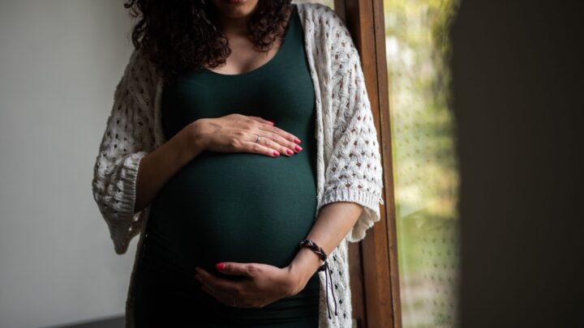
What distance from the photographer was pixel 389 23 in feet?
4.61

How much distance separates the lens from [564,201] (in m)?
0.97

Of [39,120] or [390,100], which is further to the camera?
[39,120]

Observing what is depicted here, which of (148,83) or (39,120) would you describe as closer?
(148,83)

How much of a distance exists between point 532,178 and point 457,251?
28 centimetres

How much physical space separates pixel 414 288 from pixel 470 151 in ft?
1.43

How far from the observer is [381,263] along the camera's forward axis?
143 cm

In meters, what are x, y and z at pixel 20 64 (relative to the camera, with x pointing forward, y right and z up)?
(2.29, -1.13, 0.42)

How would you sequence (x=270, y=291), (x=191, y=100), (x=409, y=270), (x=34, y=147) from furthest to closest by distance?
(x=34, y=147) → (x=409, y=270) → (x=191, y=100) → (x=270, y=291)

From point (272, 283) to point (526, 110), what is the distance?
0.57m

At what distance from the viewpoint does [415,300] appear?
4.62ft

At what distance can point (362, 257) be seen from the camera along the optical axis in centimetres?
153

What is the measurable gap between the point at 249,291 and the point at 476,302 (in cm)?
50

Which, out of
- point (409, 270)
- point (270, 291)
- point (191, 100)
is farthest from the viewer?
point (409, 270)

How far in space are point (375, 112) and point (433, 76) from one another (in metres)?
0.19

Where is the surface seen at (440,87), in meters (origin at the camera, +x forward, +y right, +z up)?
(1.25, 0.34, 0.17)

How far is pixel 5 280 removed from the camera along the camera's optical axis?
2.25 metres

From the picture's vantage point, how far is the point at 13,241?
89.7 inches

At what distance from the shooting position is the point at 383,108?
142cm

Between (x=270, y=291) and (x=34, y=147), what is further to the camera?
(x=34, y=147)

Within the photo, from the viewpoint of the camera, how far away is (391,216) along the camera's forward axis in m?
1.43

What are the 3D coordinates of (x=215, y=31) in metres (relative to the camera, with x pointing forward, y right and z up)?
(1.24, -0.17, 0.30)

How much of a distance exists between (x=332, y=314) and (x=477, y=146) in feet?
1.49
